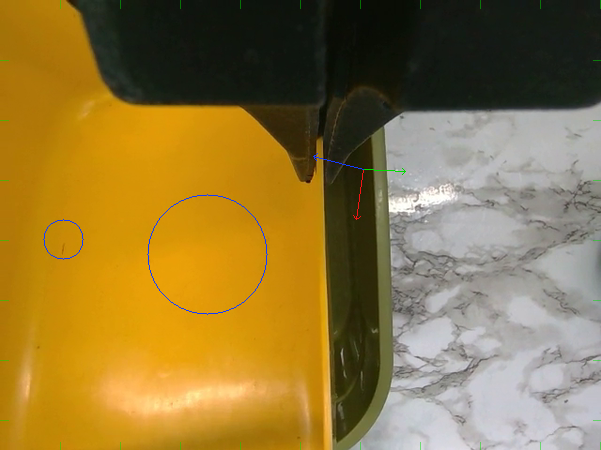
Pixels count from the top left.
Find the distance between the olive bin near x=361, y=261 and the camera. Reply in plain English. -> Roughly 25.6 cm from the viewpoint.
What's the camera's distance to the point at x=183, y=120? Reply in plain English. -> Roughly 23.4 cm from the viewpoint.
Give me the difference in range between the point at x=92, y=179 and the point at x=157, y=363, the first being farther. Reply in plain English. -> by 3.2 cm
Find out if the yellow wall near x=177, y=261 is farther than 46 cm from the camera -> no
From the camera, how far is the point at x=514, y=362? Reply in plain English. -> The camera is 38.1 cm from the point at x=514, y=362.
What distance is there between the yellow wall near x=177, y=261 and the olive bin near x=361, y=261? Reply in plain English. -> About 12.1 cm, straight-line.
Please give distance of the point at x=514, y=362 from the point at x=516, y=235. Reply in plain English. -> ~13.3 cm
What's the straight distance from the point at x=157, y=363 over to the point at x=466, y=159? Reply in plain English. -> Estimated: 33.5 cm.
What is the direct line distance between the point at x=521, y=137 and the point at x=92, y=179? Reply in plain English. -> Somewhere around 38.6 cm.
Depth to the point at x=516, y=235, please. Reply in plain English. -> Roughly 37.3 cm from the viewpoint.
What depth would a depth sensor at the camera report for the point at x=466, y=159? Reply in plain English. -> I'd estimate 37.4 cm.
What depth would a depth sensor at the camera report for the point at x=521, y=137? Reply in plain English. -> The depth is 36.7 cm.
